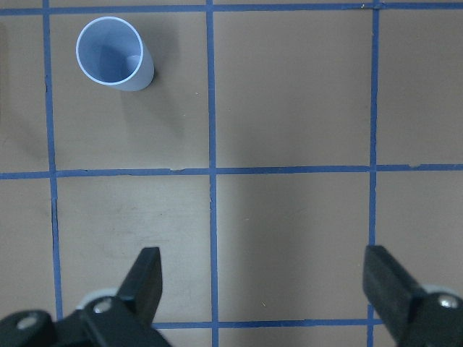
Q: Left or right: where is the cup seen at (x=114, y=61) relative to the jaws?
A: Left.
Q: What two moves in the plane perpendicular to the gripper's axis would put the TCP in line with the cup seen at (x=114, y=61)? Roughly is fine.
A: Left by 19cm / up by 13cm.
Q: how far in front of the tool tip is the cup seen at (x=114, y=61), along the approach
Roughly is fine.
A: 35cm.
